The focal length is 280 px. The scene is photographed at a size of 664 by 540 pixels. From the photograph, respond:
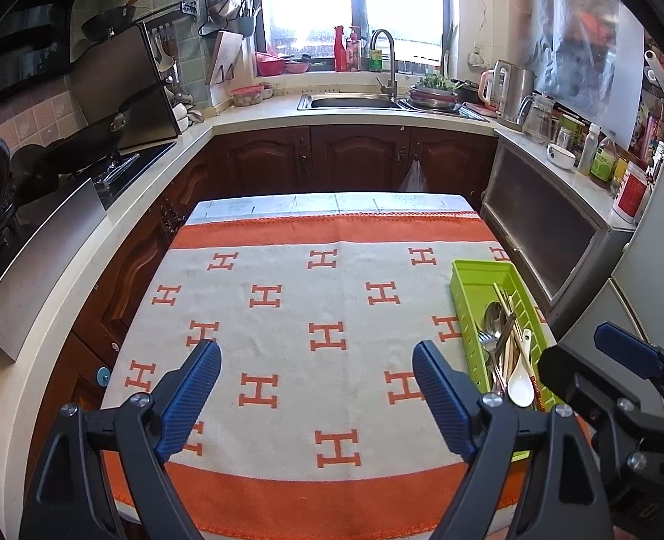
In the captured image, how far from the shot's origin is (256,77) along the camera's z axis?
1.167m

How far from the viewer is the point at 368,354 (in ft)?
1.121

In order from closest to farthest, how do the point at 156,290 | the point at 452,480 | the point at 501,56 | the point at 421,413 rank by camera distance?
the point at 452,480 → the point at 421,413 → the point at 156,290 → the point at 501,56

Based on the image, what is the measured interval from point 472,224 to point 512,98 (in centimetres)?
81.8

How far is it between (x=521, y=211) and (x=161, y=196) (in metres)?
1.115

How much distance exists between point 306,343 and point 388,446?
0.167 meters

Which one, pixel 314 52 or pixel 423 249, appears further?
pixel 314 52

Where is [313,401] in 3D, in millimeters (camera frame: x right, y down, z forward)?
(-20, 151, 297)

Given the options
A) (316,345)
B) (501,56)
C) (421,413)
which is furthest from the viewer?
(501,56)

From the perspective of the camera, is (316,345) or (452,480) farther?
(316,345)

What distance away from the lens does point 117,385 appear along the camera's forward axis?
0.282 m

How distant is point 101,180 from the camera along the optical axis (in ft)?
1.737

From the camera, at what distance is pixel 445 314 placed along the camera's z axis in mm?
384

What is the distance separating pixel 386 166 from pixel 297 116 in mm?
379

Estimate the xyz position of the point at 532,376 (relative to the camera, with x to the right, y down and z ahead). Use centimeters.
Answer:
(25.7, 13.6, 27.0)

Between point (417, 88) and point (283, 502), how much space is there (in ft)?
4.450

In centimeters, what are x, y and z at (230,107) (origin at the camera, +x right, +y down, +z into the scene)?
(-45.7, -74.8, 106.3)

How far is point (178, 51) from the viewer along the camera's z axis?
72.5 cm

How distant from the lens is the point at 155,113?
2.251 ft

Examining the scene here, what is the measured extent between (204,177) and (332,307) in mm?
716

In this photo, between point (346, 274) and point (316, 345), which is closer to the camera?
point (316, 345)

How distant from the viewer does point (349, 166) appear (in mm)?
994

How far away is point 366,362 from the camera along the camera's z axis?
1.096 feet
